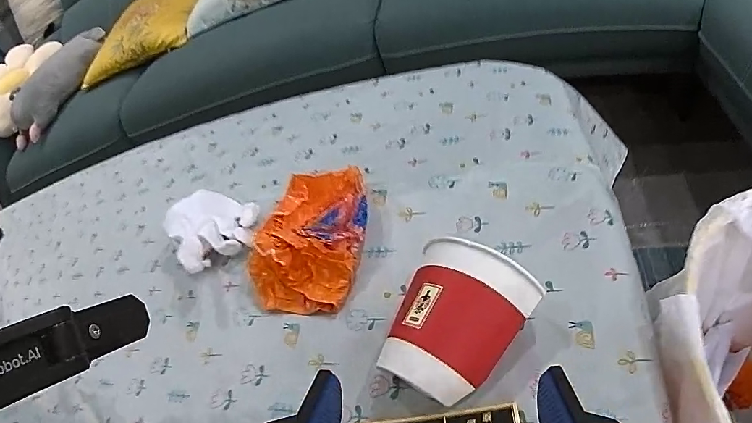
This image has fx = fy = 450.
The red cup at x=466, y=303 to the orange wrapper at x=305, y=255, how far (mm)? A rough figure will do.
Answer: 128 mm.
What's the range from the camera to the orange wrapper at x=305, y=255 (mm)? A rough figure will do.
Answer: 303 mm.
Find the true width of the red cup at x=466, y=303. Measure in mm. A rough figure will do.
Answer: 64 mm.
